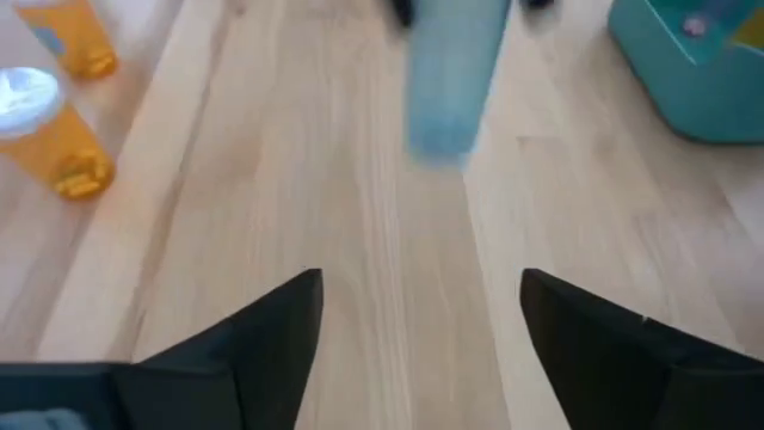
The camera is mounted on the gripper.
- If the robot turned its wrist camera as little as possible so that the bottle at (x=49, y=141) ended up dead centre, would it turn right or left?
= left
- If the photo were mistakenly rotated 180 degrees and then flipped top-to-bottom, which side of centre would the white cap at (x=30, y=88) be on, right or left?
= right
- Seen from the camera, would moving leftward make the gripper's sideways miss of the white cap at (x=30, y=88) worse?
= no
